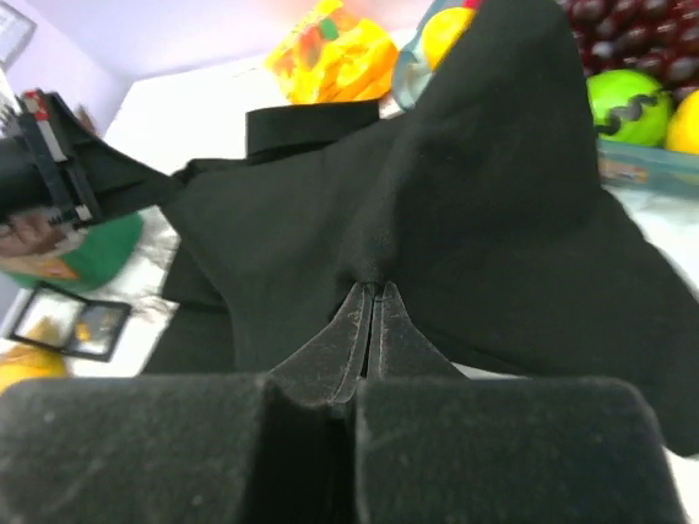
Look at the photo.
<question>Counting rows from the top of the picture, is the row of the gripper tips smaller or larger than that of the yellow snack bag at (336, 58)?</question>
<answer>larger</answer>
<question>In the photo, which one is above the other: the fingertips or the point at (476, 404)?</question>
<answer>the fingertips</answer>
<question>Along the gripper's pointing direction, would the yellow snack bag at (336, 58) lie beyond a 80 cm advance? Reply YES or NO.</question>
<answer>NO</answer>
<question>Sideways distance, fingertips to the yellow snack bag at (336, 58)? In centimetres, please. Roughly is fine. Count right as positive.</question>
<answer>-6</answer>
